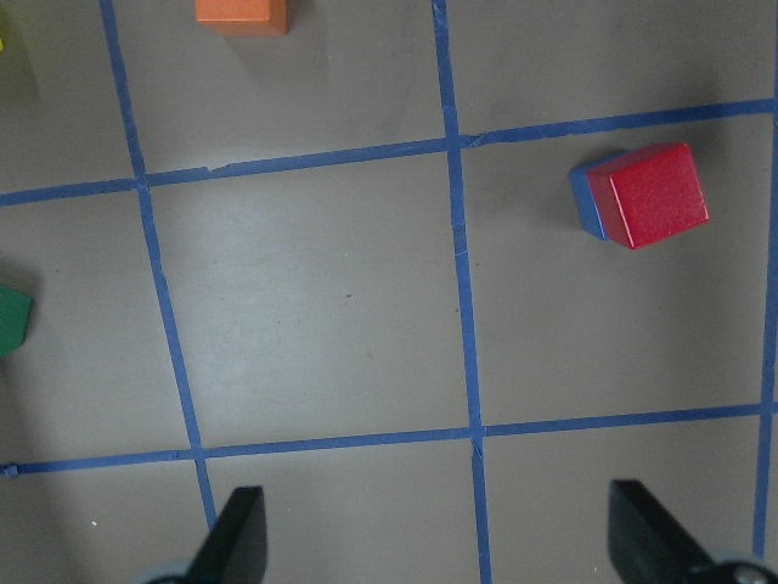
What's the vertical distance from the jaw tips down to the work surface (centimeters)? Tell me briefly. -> The fingertips are 30.1 centimeters off the work surface.
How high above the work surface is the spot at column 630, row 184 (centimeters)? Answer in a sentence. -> The spot at column 630, row 184 is 9.5 centimeters above the work surface.
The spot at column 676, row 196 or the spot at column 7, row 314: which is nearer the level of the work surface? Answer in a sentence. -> The one that's lower is the spot at column 7, row 314.
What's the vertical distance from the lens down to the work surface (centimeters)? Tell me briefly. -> The lens's height over the work surface is 44.3 centimeters.
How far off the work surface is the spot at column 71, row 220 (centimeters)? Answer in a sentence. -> Measured up from the work surface, the spot at column 71, row 220 is at 0.0 centimeters.
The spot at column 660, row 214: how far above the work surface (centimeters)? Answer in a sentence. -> Measured up from the work surface, the spot at column 660, row 214 is at 9.5 centimeters.
